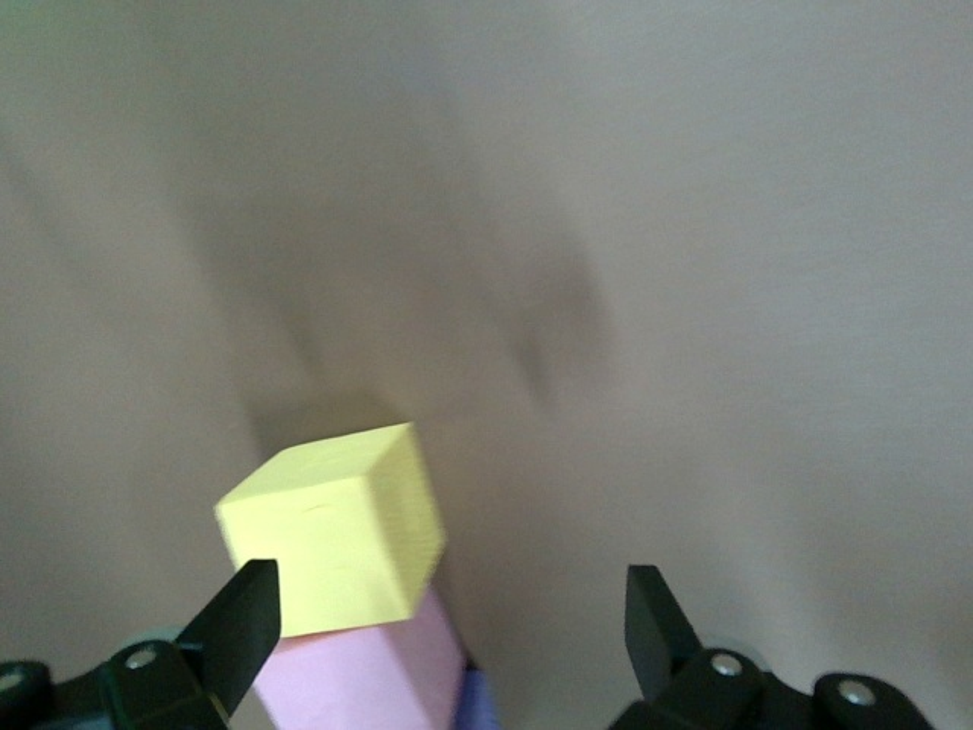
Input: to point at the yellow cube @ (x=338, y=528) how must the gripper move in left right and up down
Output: 4.4 cm to the left; 0.3 cm up
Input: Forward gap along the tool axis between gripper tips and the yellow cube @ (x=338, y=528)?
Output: 4.4 cm
